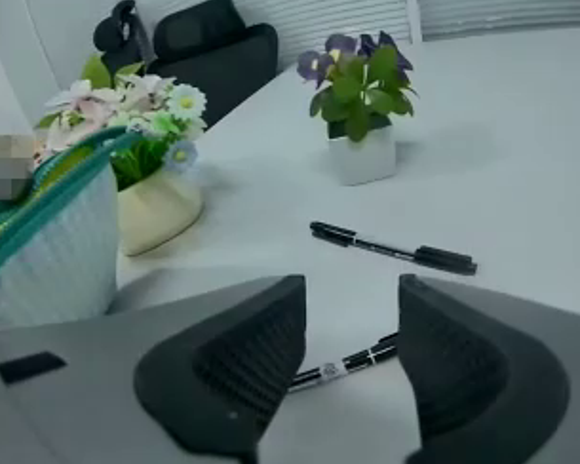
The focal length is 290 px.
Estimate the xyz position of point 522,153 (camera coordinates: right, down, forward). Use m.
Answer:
(0.249, -0.070, 0.240)

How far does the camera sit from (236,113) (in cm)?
61.9

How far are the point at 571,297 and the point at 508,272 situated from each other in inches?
1.87

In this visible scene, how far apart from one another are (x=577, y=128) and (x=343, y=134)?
0.290 meters

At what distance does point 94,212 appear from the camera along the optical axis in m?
0.201

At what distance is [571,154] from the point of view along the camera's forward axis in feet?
0.680

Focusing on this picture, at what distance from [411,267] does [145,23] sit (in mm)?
1360

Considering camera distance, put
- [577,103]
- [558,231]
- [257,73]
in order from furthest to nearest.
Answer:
1. [257,73]
2. [577,103]
3. [558,231]

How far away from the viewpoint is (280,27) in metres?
0.784

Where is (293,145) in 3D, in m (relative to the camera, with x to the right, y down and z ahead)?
(0.003, -0.128, 0.421)

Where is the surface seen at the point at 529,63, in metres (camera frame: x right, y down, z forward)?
(0.446, -0.288, 0.354)

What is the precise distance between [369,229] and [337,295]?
70 mm

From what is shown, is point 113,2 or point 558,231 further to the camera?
point 113,2

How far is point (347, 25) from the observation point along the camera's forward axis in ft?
2.295

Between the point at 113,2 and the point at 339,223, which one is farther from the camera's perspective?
the point at 113,2

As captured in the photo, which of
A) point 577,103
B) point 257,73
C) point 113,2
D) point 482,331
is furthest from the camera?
point 113,2

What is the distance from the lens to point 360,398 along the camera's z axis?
173 millimetres

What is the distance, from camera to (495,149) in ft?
0.852

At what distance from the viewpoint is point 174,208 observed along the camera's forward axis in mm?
337

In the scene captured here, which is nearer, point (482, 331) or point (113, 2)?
point (482, 331)

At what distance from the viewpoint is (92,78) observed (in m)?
0.297

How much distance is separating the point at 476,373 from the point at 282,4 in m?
0.991

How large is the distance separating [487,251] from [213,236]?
0.270 meters
